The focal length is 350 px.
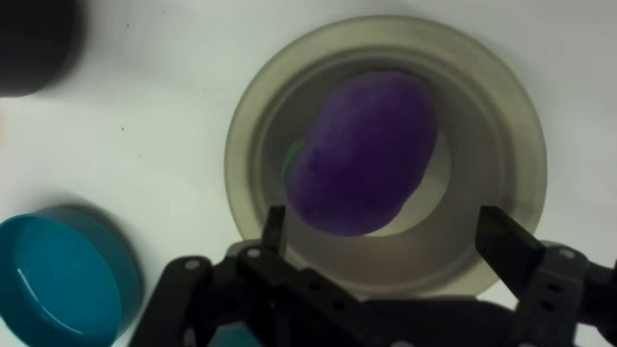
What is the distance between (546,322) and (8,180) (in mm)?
336

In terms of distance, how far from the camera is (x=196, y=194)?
0.237 m

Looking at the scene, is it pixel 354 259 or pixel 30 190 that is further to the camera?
pixel 30 190

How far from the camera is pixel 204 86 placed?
0.717ft

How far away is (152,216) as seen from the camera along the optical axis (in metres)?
0.248

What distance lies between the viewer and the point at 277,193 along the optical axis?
20.3cm

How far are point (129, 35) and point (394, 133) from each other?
17.8 centimetres

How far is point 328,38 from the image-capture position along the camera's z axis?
166 mm

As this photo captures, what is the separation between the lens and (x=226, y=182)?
190mm

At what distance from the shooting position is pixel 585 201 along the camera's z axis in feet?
0.638

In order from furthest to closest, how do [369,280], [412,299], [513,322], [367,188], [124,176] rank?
[124,176] → [369,280] → [367,188] → [412,299] → [513,322]

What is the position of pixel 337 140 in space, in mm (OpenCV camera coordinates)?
(11, -14, 150)

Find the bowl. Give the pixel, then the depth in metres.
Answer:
(241,159), 0.185 metres

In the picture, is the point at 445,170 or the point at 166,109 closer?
the point at 445,170

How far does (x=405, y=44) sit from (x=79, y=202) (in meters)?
0.245

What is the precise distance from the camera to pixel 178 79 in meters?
0.221

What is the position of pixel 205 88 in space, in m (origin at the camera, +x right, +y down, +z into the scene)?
(-0.065, -0.053, 0.219)

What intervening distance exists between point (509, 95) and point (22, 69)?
0.804 ft
